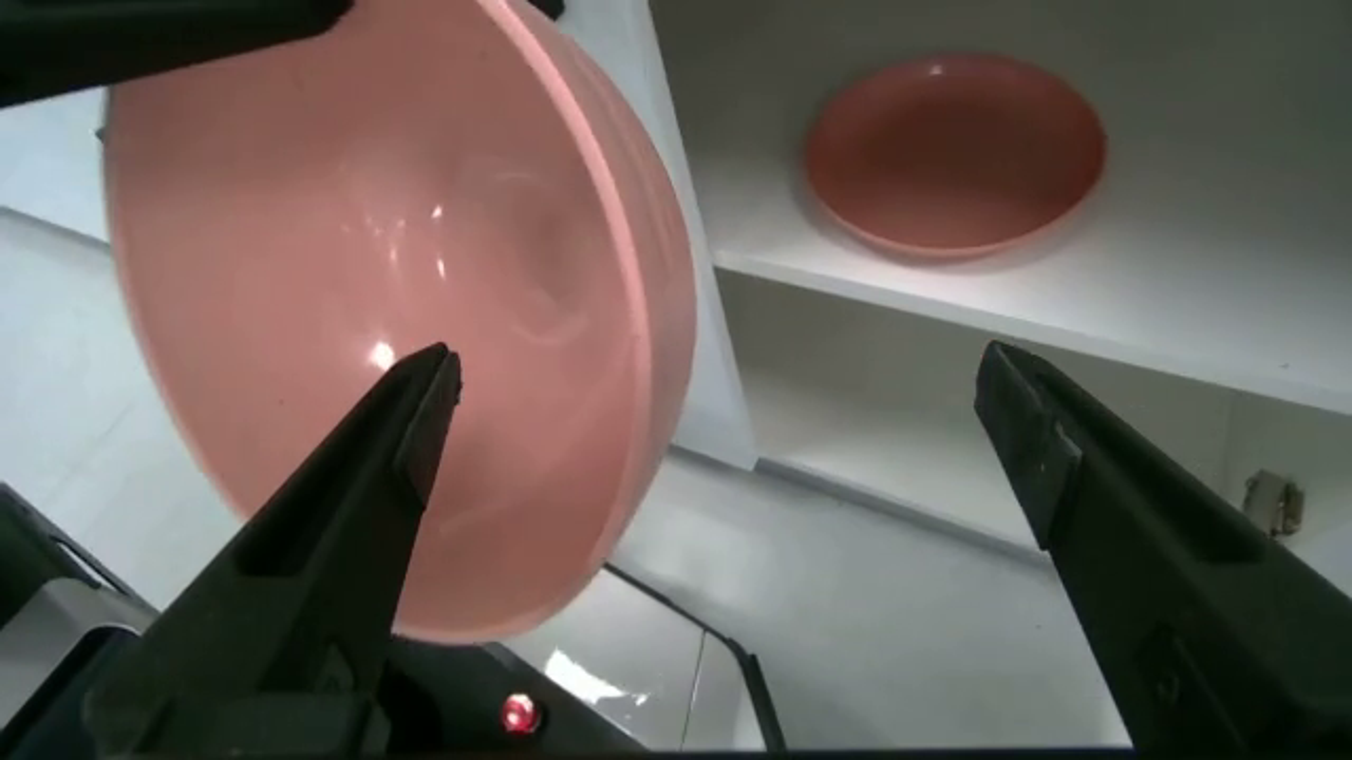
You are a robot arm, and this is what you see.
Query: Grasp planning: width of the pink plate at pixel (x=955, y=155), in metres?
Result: 0.164
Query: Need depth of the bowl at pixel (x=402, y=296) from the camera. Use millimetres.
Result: 171
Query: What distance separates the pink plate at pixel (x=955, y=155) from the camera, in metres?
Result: 0.422
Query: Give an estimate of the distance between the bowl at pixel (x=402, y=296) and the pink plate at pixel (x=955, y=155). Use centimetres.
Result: 36.6
